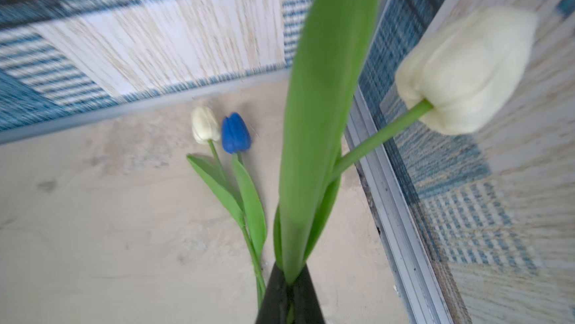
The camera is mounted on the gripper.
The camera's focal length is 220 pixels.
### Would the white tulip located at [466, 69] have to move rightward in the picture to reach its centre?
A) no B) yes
A

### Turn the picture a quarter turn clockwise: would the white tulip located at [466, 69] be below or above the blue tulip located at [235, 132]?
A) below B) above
A

